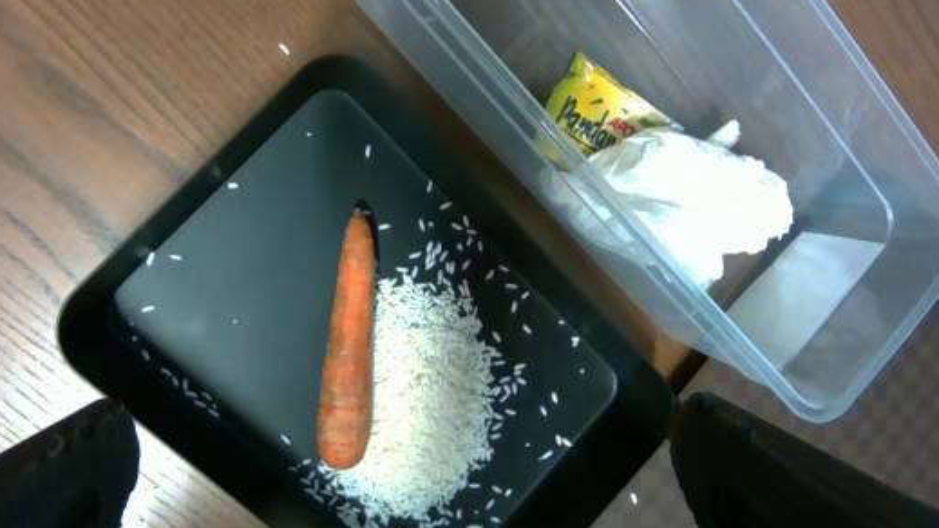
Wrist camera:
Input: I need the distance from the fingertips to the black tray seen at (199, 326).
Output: The gap from the gripper tips to the black tray seen at (199, 326) is around 22.6 centimetres.
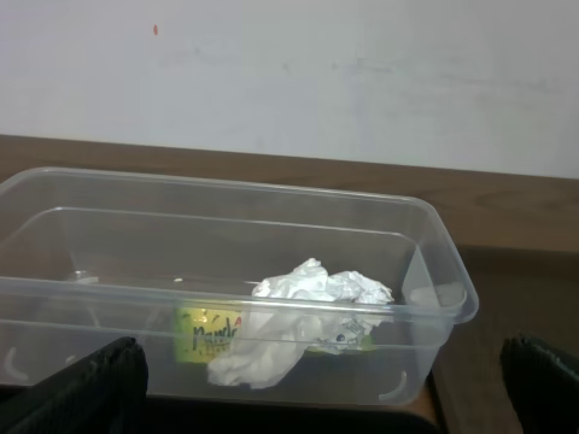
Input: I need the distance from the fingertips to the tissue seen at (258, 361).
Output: The gap from the gripper tips to the tissue seen at (258, 361) is around 15.7 centimetres.
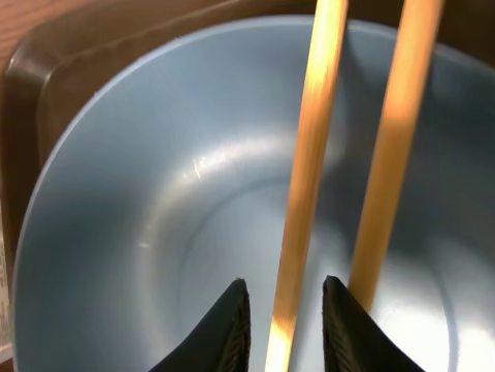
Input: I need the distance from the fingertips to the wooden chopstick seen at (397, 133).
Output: The gap from the gripper tips to the wooden chopstick seen at (397, 133) is around 5.7 centimetres.
